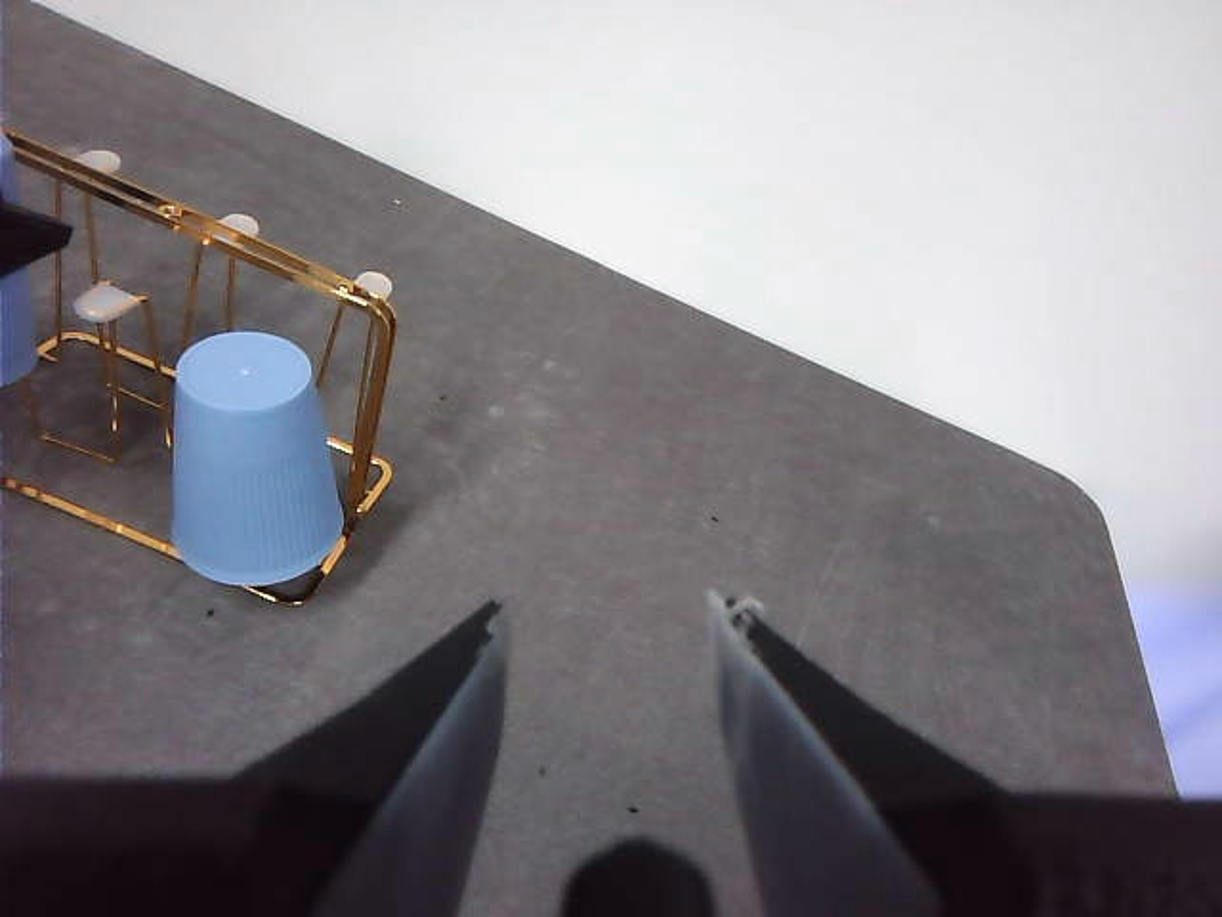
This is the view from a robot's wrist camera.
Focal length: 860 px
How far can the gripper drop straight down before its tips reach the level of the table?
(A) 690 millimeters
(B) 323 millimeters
B
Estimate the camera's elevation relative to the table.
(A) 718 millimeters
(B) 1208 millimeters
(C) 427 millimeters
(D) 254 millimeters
C
